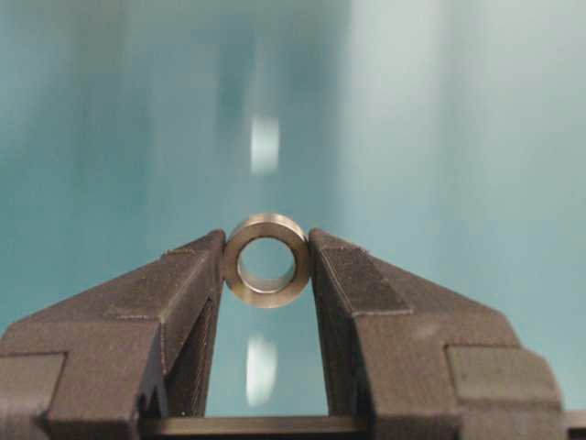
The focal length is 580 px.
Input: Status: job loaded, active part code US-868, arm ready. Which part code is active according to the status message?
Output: The active part code is US-868.
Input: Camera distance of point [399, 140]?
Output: 268 millimetres.
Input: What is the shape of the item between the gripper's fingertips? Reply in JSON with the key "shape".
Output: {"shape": "ring"}
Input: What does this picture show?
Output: A small metal ring sits between the two dark jaws of a gripper, in front of a smooth blue-green surface with pale reflections.
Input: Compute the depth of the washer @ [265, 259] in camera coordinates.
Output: 252 millimetres.
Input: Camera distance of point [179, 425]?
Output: 74 millimetres.
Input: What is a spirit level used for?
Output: A spirit level is used to check whether a surface is perfectly horizontal or vertical.
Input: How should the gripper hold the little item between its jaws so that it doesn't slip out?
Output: Squeeze it gently from both sides.
